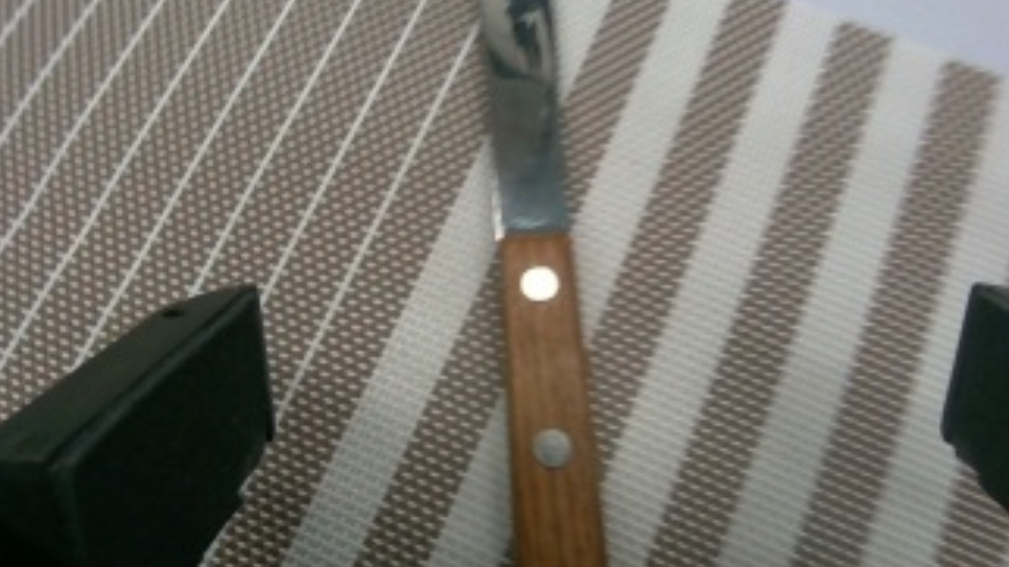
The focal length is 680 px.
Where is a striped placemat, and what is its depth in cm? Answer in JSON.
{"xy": [180, 101], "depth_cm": 13.5}
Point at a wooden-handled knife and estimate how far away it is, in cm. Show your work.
Pixel: (553, 449)
Edge pixels: (501, 268), (573, 262)
Apparent size = sqrt((573 - 501)^2 + (268 - 262)^2) = 72 px
Actual size ≈ 1.2 cm
Depth = focal length * actual size / apparent size = 680 * 1.2 / 72 = 11.3 cm
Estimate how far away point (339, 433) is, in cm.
11.9
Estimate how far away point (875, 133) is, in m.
0.134
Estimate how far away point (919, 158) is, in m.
0.133
